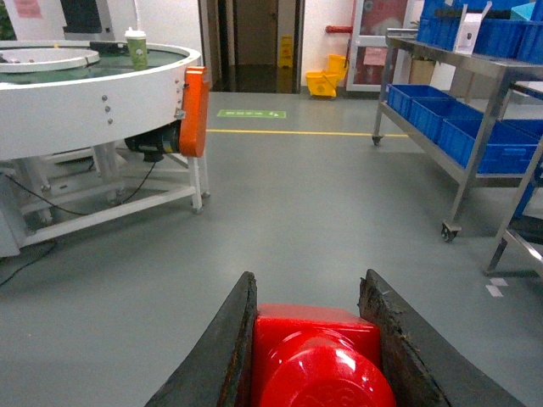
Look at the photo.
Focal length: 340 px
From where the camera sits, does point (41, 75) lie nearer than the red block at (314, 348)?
no
